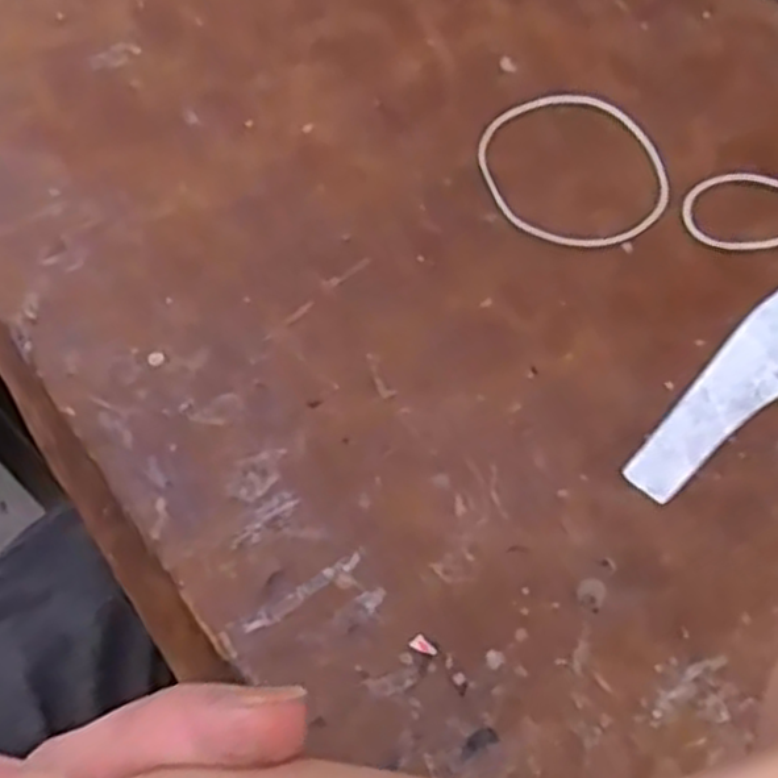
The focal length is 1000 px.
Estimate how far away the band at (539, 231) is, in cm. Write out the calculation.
Endpoints: (479, 171), (666, 171)
Actual size: about 8.3 cm
Size in the image = 666 - 479 = 187 px
Depth = focal length * actual size / size in the image = 1000 * 8.3 / 187 = 44.4 cm
